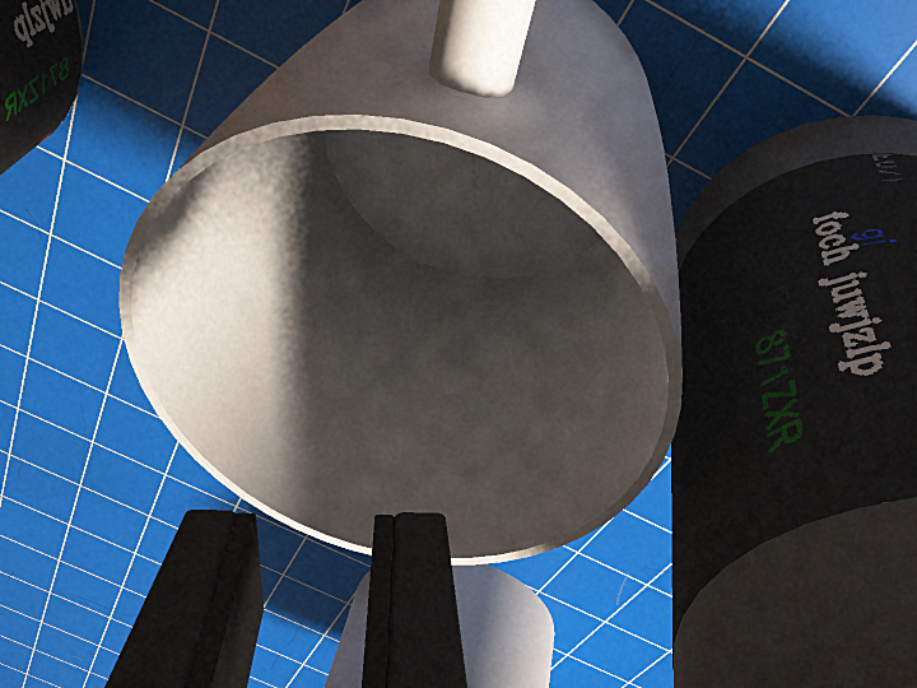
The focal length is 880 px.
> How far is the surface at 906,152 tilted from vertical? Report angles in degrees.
1
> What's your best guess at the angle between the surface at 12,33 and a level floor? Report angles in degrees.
90
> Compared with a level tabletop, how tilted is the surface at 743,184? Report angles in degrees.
90
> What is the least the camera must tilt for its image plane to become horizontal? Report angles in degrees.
40
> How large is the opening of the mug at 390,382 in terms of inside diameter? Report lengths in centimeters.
6.9
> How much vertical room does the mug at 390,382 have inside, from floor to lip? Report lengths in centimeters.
7.1
